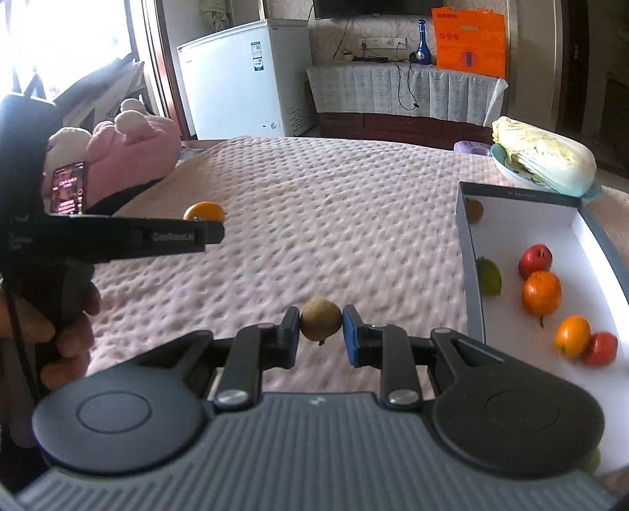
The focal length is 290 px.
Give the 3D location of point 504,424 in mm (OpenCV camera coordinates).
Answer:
(37, 36, 41)

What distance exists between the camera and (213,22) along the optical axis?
184.0 centimetres

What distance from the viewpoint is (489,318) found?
7.86 inches

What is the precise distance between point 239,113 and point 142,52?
1058 mm

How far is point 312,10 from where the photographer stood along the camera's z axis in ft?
5.518

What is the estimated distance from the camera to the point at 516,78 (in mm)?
1366

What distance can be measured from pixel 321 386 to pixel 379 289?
0.101 metres

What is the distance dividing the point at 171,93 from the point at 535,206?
96.27 inches

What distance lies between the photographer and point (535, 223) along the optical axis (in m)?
0.277

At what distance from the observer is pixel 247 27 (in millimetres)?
1369

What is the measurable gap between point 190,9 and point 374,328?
2.745 metres

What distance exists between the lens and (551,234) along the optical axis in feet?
0.866

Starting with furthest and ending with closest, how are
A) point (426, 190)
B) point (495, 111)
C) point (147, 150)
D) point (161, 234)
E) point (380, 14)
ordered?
1. point (380, 14)
2. point (495, 111)
3. point (147, 150)
4. point (426, 190)
5. point (161, 234)

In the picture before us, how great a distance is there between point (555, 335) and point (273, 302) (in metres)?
0.247

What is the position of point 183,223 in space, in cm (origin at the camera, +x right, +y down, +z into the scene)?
(-7.5, -1.1, 14.9)

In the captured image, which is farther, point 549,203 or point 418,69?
point 418,69

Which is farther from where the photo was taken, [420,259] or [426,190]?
[426,190]

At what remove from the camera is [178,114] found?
2.005 metres

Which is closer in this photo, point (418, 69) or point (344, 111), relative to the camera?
point (418, 69)

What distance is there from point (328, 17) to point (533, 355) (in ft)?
7.408

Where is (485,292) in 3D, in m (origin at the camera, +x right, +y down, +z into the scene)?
(0.139, 0.041, 0.213)

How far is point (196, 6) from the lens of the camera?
5.571 ft

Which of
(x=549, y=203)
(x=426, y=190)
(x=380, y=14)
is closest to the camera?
(x=549, y=203)
